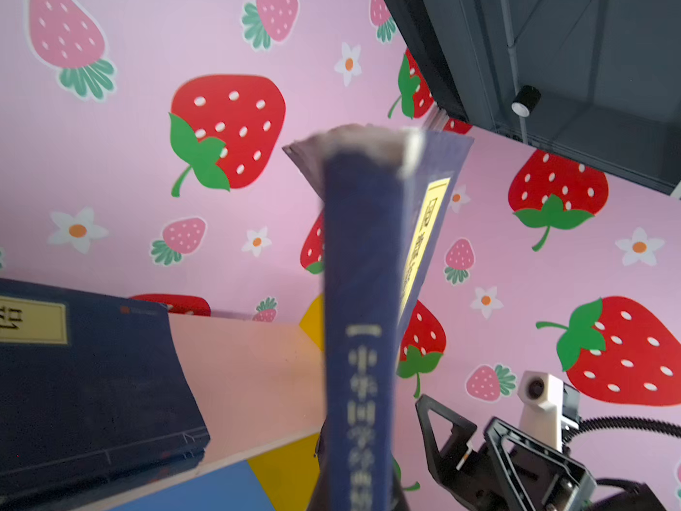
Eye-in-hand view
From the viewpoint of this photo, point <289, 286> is 0.785 m away.
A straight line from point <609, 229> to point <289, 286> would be 0.657 m long.
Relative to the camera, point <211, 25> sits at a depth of 0.457 m.
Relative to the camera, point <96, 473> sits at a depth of 0.187 m.
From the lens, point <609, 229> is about 0.561 m away.
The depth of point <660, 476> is 0.453 m.
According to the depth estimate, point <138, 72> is 0.432 m from the camera.
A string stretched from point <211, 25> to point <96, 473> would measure 0.481 m.
